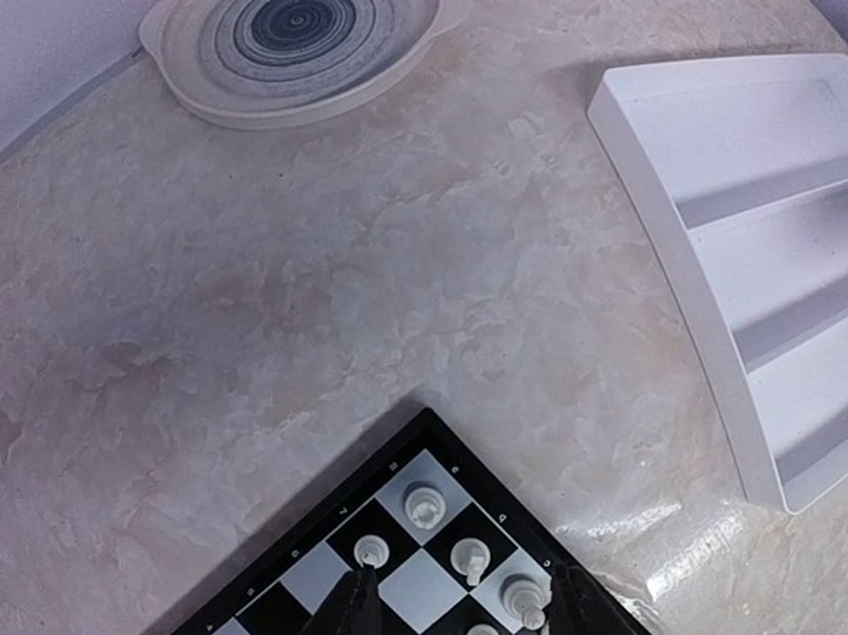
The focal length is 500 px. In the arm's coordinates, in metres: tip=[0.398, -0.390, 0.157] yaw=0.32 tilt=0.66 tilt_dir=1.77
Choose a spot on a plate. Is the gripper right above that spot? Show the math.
Plate: pixel (292, 43)
Where the gripper would land: (437, 514)
Error right in the image ≈ -0.088 m
Error up in the image ≈ 0.271 m
Image right, in the arm's axes = (cos(yaw), sin(yaw)) = (cos(0.32), sin(0.32)) = (0.949, 0.315)
Image up, in the arm's axes = (-sin(yaw), cos(yaw)) = (-0.315, 0.949)
Move = error right × image right + error up × image up = -0.088 × (0.949, 0.315) + 0.271 × (-0.315, 0.949) = (-0.169, 0.229) m
New position = tip + move = (0.398, -0.390) + (-0.169, 0.229) = (0.229, -0.161) m
Distance to move = √((-0.169)² + 0.229²) = 0.285 m
Lined up (within 0.02 m)? 0.285 ≥ 0.02, so no
